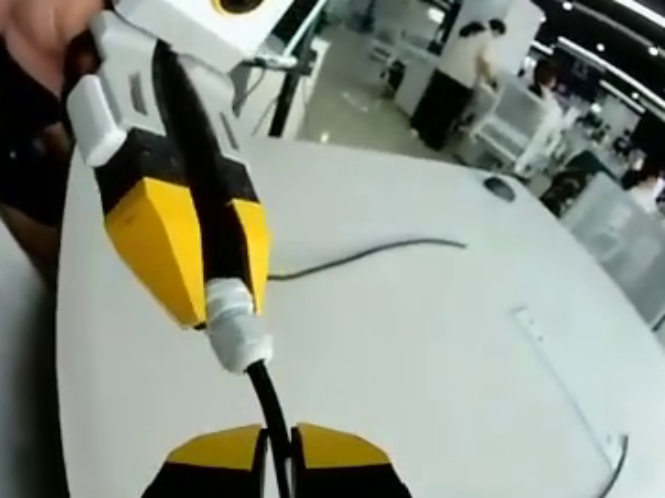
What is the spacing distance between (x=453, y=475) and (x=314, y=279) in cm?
25.9

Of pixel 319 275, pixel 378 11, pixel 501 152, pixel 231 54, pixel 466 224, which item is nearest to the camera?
pixel 231 54

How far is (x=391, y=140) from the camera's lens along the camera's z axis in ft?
10.558

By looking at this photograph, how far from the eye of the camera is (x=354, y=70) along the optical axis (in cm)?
447.6

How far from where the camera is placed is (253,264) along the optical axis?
12.9 centimetres

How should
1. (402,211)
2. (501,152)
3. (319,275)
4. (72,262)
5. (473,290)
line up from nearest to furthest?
(72,262) → (319,275) → (473,290) → (402,211) → (501,152)

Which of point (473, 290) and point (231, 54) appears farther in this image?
point (473, 290)

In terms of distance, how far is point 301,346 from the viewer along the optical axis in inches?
14.12

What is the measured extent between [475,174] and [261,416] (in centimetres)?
90.2

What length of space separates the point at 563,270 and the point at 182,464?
0.893m

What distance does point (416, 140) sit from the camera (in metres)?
3.499

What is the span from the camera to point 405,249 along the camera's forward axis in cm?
56.0

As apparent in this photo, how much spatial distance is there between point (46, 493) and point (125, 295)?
195mm

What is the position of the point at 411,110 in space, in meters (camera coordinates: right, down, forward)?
(0.881, -1.457, 3.926)

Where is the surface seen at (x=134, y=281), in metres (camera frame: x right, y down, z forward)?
(-0.186, 0.032, 0.333)

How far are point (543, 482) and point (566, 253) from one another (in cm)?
68.1

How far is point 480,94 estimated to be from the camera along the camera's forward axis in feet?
10.118

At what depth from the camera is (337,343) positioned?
1.241 feet

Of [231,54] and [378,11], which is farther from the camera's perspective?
[378,11]

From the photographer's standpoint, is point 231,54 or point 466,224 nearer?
point 231,54

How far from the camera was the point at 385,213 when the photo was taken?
0.620 metres

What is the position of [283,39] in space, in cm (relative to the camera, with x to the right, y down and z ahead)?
(-7.2, -35.6, 58.8)

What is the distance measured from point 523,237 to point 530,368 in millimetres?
412
